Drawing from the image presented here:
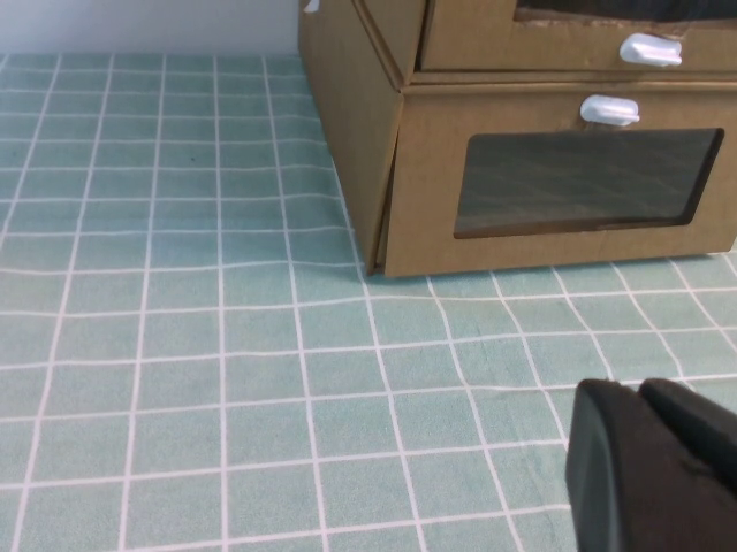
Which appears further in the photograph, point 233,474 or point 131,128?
point 131,128

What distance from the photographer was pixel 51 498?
0.352m

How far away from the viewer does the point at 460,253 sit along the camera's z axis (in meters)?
0.481

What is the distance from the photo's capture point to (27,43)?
69.5 centimetres

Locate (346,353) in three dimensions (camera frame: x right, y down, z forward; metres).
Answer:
(-0.011, 0.045, 0.439)

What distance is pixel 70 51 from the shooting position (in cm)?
70.4

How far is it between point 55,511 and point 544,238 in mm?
343

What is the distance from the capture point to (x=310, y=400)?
410 millimetres

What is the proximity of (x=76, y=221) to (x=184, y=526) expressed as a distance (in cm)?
26.1

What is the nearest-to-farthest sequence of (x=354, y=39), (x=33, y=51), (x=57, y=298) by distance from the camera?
(x=57, y=298) < (x=354, y=39) < (x=33, y=51)

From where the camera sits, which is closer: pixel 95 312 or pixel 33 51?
pixel 95 312

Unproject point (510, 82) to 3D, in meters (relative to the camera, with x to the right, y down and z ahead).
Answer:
(0.083, -0.114, 0.398)

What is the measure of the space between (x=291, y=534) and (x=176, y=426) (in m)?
0.091

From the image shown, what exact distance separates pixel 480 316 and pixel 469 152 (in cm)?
11.1

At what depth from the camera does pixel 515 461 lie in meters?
0.392

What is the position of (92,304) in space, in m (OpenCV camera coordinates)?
(-0.173, 0.014, 0.452)

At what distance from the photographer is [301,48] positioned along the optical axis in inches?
28.63

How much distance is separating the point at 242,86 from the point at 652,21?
40.2cm

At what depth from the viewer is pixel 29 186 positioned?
53.6cm

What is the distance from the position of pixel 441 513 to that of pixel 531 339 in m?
0.145

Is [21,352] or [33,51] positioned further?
[33,51]

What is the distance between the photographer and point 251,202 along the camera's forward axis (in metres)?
0.546

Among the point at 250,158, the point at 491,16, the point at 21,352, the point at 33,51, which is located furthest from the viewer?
the point at 33,51
